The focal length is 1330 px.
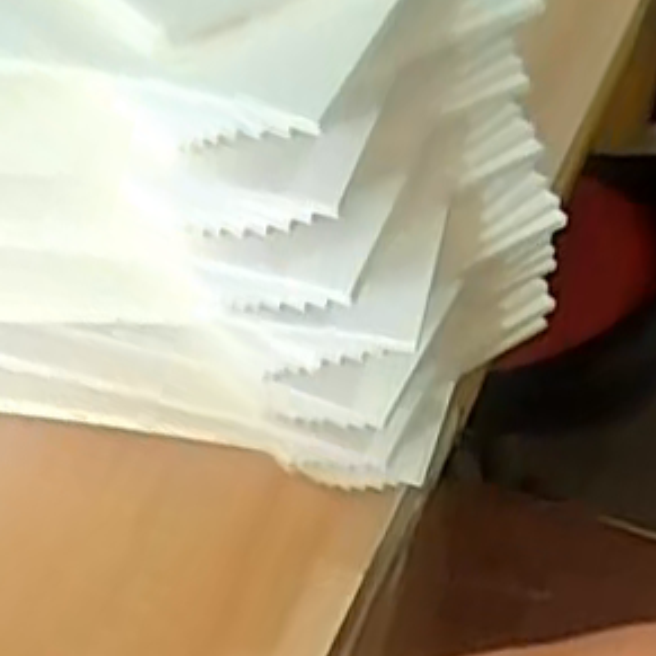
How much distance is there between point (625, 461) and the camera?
1607mm

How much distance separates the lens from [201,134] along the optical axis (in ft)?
1.55

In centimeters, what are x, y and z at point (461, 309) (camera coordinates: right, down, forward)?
(6.9, -0.9, 68.8)

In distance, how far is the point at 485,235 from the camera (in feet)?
2.14

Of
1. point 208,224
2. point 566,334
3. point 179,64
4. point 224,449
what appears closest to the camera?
point 179,64

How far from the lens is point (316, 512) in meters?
0.68

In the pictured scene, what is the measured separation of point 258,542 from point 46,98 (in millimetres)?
271

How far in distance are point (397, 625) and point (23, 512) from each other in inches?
21.07

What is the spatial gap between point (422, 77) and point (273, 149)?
0.11m

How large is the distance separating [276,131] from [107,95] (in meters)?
0.06

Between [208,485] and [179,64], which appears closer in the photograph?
[179,64]

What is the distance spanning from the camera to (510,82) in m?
0.61

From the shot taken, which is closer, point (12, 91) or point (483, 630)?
point (12, 91)

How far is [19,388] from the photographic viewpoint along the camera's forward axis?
0.71 meters

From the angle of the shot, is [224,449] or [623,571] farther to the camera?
[623,571]

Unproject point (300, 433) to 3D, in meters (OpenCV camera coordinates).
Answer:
(-0.013, 0.050, 0.630)

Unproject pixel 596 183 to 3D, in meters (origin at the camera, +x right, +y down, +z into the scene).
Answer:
(0.253, -0.136, 1.252)

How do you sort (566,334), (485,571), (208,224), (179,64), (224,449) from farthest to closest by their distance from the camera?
(566,334) → (485,571) → (224,449) → (208,224) → (179,64)

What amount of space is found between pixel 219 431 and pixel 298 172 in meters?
0.23

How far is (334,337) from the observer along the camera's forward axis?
1.860ft

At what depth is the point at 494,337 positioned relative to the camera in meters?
0.73

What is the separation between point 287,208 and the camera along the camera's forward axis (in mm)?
494

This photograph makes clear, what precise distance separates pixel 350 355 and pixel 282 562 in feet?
0.46
